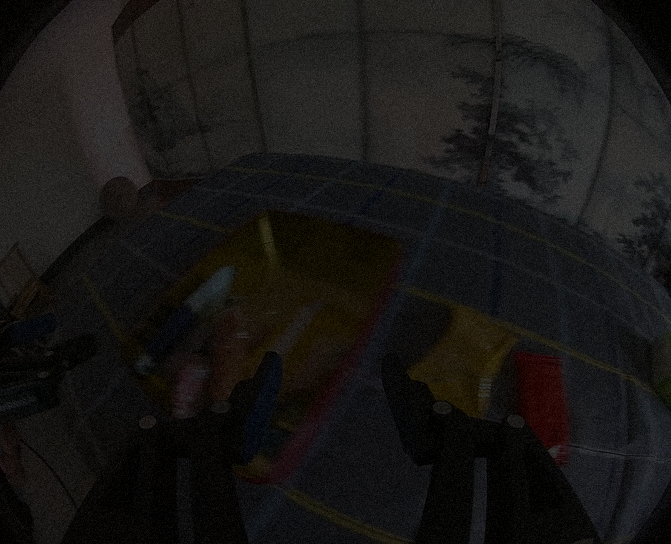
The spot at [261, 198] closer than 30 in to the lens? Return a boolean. true
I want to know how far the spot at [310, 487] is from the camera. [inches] 5.5 in
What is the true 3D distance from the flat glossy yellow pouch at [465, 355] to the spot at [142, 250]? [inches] 19.2 in
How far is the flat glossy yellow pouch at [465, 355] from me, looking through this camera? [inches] 7.3 in
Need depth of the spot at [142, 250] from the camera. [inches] 14.1 in
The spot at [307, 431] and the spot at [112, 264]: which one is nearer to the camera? the spot at [307, 431]
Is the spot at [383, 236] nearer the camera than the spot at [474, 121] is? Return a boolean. true
